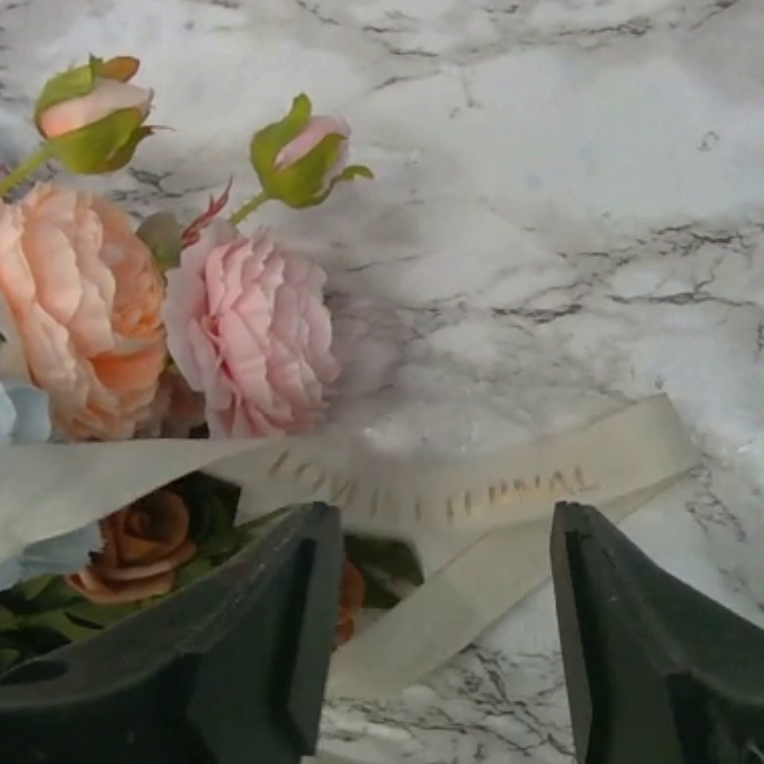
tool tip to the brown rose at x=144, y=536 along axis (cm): 5.4
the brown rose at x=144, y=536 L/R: left
